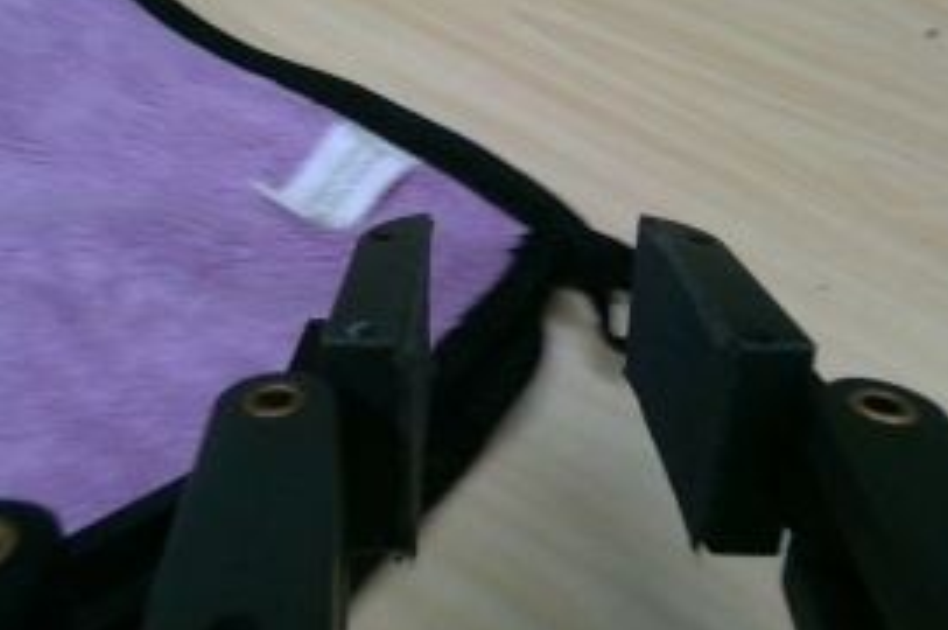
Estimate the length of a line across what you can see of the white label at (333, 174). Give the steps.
Physical span ≈ 2.5 cm
Edges: (294, 216), (371, 135)
Span in pixels = √((371 − 294)² + (216 − 135)²) = 112 px
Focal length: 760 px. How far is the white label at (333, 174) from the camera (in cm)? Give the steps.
Distance = focal length × physical span / span in pixels = 760 × 2.5 / 112 = 17.0 cm
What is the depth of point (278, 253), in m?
0.160
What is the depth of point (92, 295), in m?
0.156
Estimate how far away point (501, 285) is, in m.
0.158
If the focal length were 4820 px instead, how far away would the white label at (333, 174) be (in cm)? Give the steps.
Distance = focal length × physical span / span in pixels = 4820 × 2.5 / 112 = 107.6 cm
